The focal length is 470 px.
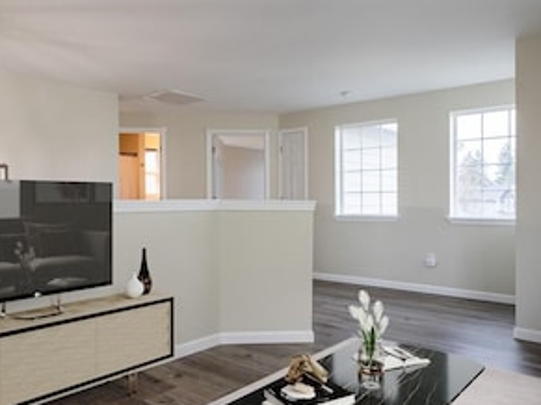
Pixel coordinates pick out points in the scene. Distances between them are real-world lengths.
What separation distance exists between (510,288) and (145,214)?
4.10 metres

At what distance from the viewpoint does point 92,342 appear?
2.82 metres

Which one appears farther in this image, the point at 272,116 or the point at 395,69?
the point at 272,116

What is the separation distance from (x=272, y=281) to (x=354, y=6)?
86.0 inches

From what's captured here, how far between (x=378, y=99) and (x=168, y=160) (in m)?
3.23

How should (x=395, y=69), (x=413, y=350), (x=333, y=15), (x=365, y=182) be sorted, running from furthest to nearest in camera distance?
1. (x=365, y=182)
2. (x=395, y=69)
3. (x=333, y=15)
4. (x=413, y=350)

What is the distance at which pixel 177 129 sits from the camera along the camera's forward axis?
7.39 meters

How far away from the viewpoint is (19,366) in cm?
252

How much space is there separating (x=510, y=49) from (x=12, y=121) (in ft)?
16.3

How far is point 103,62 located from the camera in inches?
189

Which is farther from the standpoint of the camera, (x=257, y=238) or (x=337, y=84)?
(x=337, y=84)

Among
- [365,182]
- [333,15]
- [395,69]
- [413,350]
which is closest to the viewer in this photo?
[413,350]

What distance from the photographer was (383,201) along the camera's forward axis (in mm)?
6423

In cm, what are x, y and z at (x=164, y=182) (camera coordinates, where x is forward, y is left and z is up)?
(739, 155, 27)

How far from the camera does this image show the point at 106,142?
19.7ft

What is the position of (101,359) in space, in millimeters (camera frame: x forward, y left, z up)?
(2857, 981, -939)

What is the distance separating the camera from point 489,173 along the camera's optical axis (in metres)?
5.40

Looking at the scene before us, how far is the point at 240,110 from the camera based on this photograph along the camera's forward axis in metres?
7.32

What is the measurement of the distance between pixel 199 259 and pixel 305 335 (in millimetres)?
1087

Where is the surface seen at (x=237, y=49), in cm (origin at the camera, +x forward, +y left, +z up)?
(439, 27, 136)

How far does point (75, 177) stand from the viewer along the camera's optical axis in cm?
572

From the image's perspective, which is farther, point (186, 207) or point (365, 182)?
point (365, 182)

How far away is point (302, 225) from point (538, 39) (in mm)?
2479
